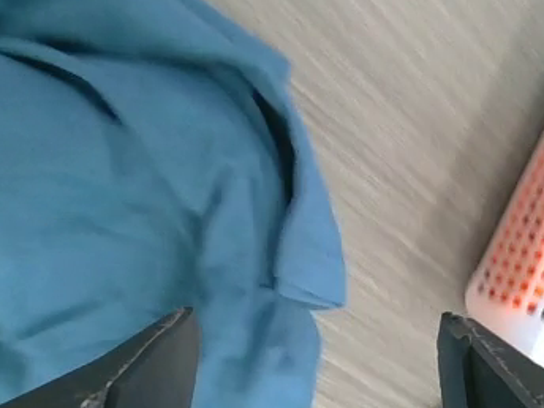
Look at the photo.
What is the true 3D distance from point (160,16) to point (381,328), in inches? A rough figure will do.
Roughly 9 inches

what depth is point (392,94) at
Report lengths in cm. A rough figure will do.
Roughly 36 centimetres

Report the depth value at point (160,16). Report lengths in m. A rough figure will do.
Roughly 0.27 metres

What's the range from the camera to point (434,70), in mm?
Roughly 375 millimetres

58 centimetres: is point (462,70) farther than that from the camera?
Nope

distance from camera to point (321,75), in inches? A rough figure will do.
Roughly 13 inches

